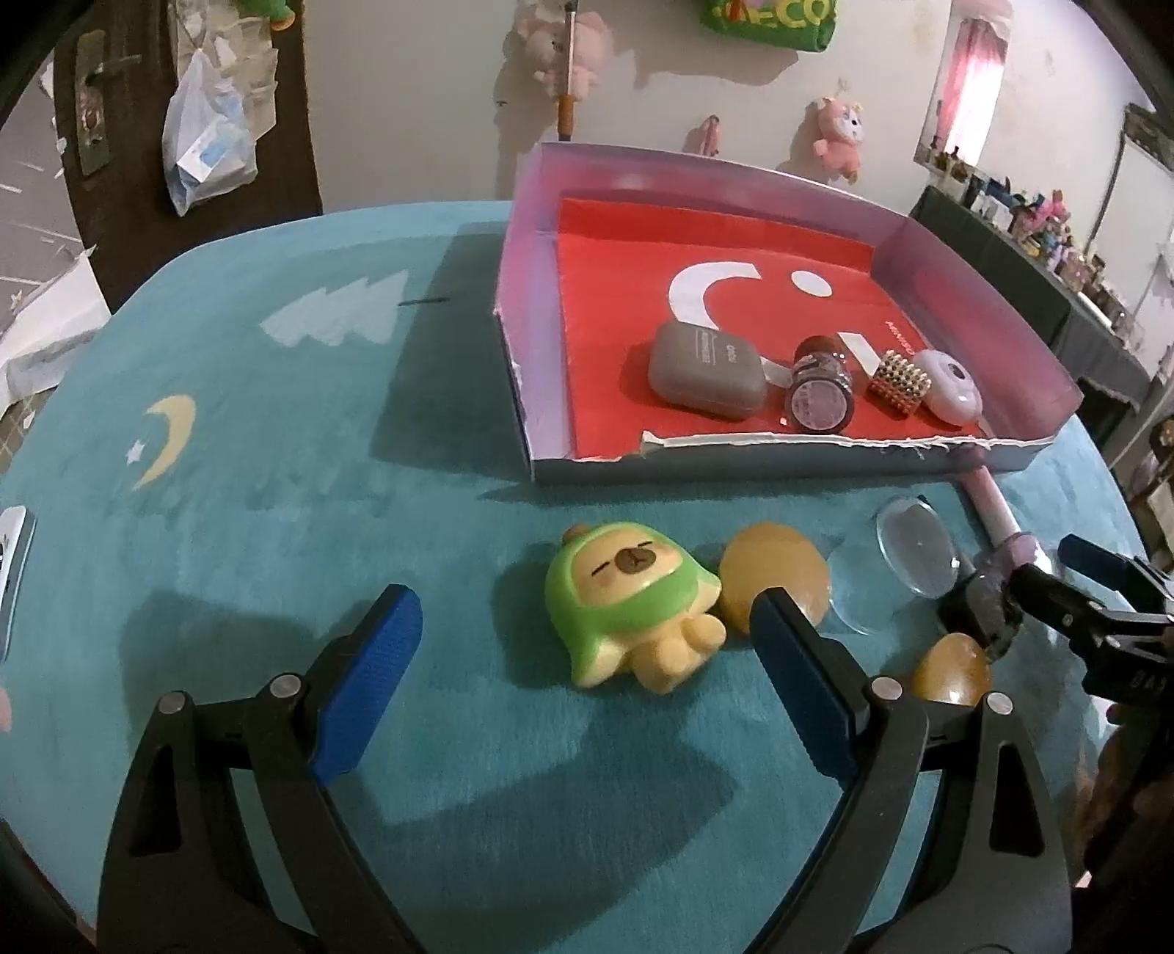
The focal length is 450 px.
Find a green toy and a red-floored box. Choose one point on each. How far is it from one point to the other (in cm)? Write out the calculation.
Green toy: pixel (629, 601), depth ≈ 10.0 cm
Red-floored box: pixel (621, 243), depth ≈ 27.7 cm
Offset across the image ≈ 18.2 cm
Depth offset = 27.7 − 10.0 = 17.7 cm
Straight-line distance = √(offset across the image² + depth offset²) = √(18.2² + 17.7²) = 25.4 cm
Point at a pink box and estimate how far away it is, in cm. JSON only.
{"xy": [548, 177], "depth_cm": 25.2}
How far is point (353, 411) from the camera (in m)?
0.172
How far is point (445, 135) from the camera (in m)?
0.894
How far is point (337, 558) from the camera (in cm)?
13.3
